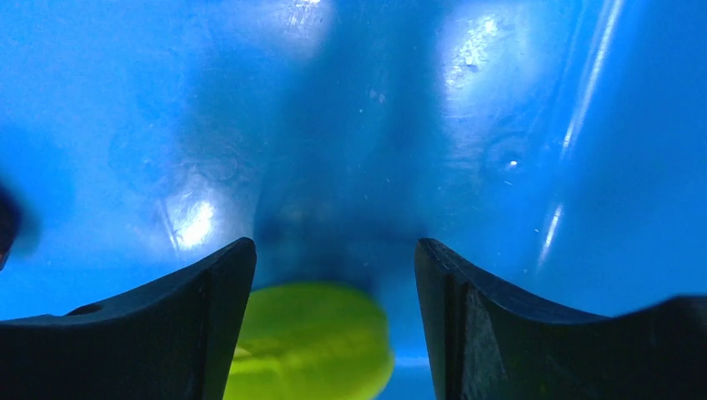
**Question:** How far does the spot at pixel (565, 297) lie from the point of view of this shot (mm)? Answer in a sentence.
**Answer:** The camera sees the spot at pixel (565, 297) at a depth of 175mm.

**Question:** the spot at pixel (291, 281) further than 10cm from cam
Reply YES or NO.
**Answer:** YES

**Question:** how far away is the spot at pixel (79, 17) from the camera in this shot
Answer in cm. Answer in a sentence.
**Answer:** The spot at pixel (79, 17) is at a depth of 11.2cm.

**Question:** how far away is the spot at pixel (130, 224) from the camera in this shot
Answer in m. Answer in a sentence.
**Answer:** Relative to the camera, the spot at pixel (130, 224) sits at a depth of 0.152m.

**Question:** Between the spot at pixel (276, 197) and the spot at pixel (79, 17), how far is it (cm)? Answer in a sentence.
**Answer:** The distance from the spot at pixel (79, 17) to the spot at pixel (276, 197) is 8.5cm.

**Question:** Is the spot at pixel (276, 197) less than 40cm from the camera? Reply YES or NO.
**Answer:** YES

